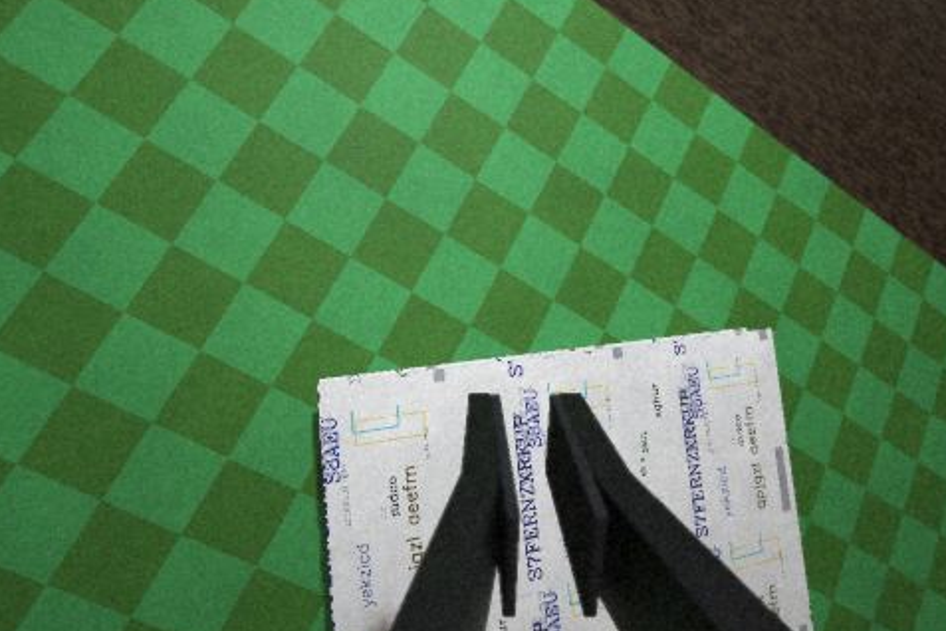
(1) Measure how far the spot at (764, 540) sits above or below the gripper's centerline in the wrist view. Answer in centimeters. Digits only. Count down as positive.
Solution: 13.1
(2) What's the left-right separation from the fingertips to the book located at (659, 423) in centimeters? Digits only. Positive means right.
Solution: 8.4
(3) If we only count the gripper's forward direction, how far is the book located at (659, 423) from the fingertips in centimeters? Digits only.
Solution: 10.3
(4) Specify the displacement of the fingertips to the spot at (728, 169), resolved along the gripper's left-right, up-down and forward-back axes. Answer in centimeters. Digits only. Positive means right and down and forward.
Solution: 14.6, -4.7, 18.5
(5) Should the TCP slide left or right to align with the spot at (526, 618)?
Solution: right
